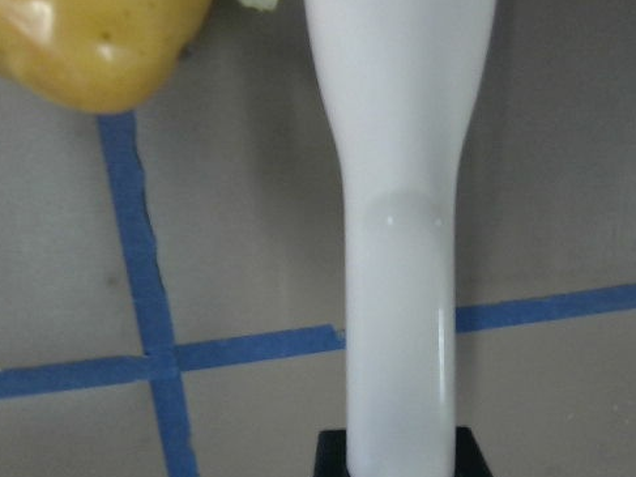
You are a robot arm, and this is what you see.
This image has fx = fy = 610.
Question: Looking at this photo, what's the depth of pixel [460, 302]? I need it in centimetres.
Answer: Roughly 19.9 cm.

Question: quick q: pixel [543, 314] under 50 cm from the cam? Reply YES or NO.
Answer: YES

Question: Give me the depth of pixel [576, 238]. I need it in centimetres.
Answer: Close to 19.7 cm.

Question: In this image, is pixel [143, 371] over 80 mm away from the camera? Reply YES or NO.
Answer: YES

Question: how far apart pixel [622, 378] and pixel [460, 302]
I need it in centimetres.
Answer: approx 7.7 cm

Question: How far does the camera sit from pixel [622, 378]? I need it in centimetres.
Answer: The depth is 22.1 cm.

